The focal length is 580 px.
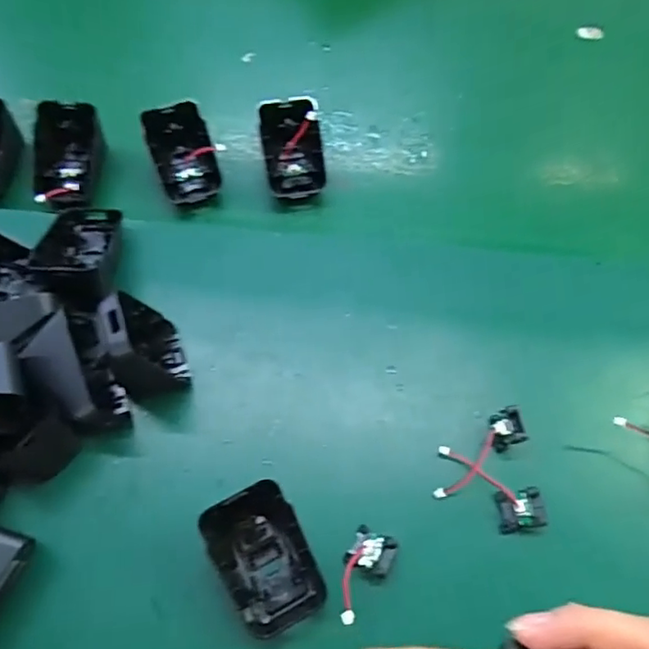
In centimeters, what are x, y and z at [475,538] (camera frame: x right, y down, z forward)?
(8.3, 11.7, 31.4)

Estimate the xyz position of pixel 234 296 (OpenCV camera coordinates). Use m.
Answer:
(-0.059, -0.018, 0.376)

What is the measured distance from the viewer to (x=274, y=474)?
327 mm

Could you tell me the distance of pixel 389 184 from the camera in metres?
0.426

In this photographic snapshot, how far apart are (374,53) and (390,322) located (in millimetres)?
740

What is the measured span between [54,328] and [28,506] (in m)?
0.100

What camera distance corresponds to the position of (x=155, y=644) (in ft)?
0.945

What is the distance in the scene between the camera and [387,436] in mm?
336

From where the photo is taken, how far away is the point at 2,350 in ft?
0.995

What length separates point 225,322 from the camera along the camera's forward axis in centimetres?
36.6

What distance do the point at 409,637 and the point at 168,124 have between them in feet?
1.171

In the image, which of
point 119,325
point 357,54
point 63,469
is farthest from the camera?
point 357,54

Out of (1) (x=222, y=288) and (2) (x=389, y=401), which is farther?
(1) (x=222, y=288)

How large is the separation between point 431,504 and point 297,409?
0.305 feet

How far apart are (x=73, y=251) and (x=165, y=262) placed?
0.059 m

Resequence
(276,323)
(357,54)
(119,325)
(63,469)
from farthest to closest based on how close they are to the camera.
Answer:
(357,54), (276,323), (63,469), (119,325)

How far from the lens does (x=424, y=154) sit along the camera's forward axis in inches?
17.47

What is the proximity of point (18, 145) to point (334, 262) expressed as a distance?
0.815ft

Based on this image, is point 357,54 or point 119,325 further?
point 357,54

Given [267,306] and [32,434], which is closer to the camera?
[32,434]

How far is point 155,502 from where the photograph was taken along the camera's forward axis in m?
0.319

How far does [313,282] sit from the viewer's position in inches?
14.99

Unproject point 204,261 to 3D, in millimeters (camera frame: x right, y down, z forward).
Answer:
(-81, -43, 390)
